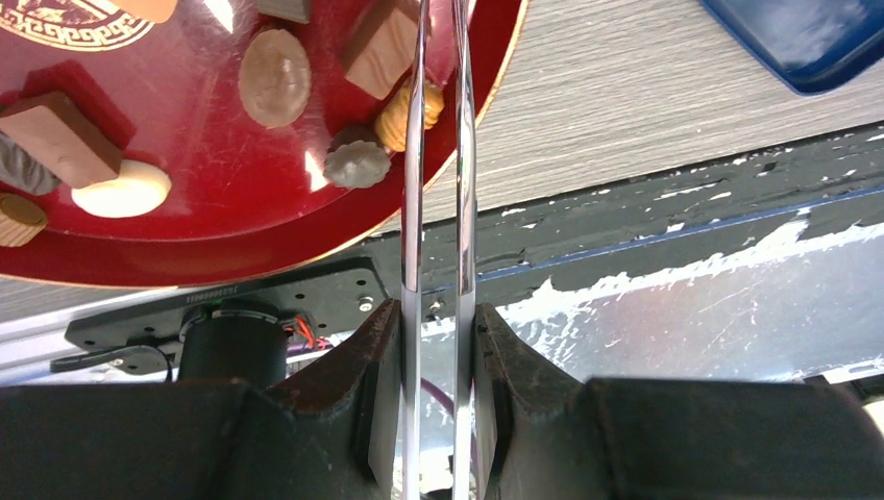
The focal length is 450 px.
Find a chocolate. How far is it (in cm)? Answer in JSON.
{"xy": [44, 124], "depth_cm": 16.2}
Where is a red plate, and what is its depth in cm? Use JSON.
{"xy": [252, 218], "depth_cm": 23.7}
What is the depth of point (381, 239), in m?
0.271
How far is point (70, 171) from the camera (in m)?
0.178
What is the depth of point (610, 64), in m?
0.203
